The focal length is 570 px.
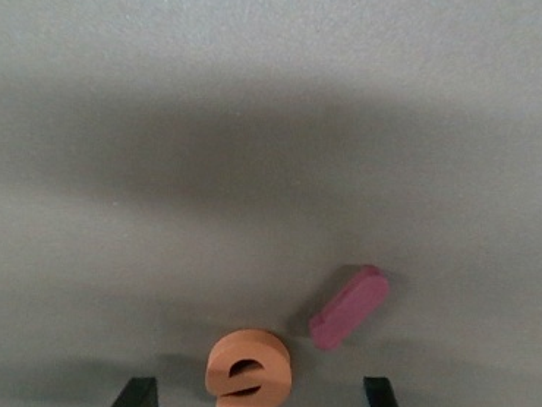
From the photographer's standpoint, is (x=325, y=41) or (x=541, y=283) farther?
(x=541, y=283)

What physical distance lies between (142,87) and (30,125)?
31mm

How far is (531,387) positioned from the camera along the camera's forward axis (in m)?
0.180

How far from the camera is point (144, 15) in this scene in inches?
5.61

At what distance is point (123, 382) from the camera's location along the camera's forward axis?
17.3 cm

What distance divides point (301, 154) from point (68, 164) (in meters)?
0.062

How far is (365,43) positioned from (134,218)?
0.078 m

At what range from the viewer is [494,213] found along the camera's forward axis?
0.162 m

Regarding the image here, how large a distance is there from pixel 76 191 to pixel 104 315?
3.8 cm

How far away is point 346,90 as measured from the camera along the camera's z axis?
0.150 metres

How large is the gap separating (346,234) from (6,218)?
0.307ft

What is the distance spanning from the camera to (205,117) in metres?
0.151

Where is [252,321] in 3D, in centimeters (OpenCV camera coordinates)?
(-0.5, 3.5, 16.9)

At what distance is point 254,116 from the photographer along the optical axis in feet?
0.496

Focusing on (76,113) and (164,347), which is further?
(164,347)

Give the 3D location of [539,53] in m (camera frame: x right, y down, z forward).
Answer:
(0.073, -0.041, 0.149)

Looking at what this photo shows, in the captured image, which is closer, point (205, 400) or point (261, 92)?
point (261, 92)

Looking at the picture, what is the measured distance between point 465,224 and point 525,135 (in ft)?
0.099

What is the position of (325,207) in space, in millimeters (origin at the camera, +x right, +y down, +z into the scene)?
(16, 1, 159)

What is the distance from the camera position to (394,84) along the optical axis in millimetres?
150

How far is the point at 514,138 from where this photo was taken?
156 mm
